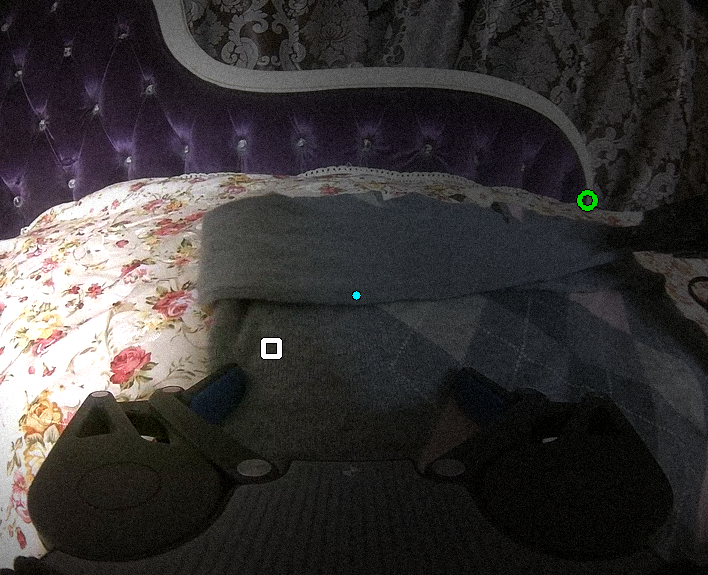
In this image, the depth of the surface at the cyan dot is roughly 181 millimetres.
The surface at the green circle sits 541 millimetres from the camera.
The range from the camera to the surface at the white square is 145 millimetres.
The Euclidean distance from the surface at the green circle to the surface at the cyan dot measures 645 millimetres.
